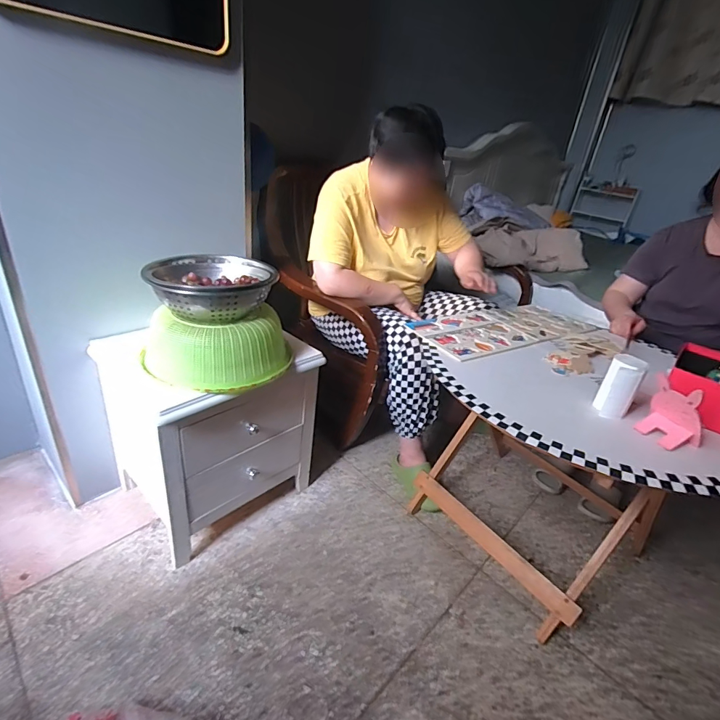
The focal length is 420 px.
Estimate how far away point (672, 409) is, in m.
0.732
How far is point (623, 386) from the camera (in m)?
0.796
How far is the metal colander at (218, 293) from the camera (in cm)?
95.4
